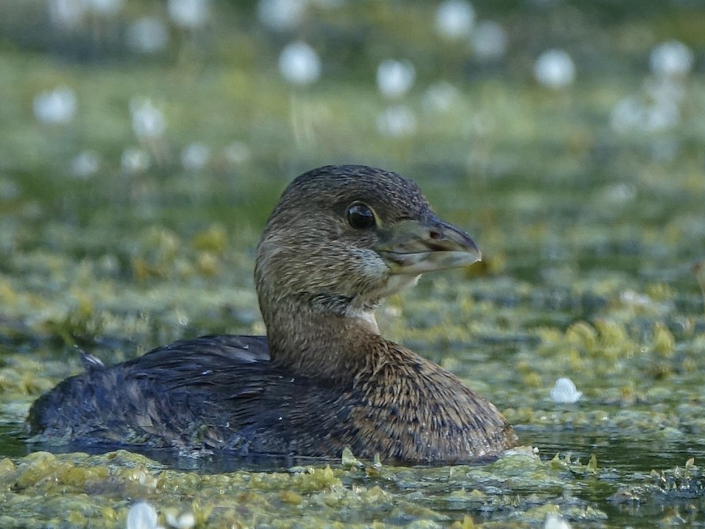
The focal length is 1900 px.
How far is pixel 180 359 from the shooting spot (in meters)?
7.62

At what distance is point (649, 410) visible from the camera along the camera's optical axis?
26.0ft

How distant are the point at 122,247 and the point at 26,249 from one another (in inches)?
22.3

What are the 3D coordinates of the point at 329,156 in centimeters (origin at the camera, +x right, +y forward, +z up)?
(-17, 1410, 79)

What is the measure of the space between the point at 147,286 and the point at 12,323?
3.61 feet

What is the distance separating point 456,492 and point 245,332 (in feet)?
10.5

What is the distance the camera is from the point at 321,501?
20.5 ft

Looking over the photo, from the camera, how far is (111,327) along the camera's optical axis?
9.44 meters

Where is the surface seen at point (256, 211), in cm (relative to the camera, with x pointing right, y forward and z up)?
(-63, 1249, 35)

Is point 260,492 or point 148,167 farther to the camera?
point 148,167

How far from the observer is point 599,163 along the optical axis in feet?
47.5

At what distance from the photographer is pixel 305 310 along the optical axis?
25.1 ft

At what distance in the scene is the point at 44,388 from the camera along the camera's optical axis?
8334 mm

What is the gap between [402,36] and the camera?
18.6m

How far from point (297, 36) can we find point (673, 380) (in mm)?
10730

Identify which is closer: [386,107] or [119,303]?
[119,303]

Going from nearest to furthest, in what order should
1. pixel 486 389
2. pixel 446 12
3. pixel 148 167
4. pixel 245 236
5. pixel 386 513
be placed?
pixel 386 513 < pixel 486 389 < pixel 245 236 < pixel 148 167 < pixel 446 12

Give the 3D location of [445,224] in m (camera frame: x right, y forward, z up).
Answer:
(0.37, 7.53, 0.16)

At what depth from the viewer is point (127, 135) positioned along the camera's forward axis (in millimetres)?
14859

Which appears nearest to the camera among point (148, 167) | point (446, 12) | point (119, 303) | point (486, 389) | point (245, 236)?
point (486, 389)

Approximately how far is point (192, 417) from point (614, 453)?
162 cm

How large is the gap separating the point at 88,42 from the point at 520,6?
464 cm

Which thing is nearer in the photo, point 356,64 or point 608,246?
point 608,246
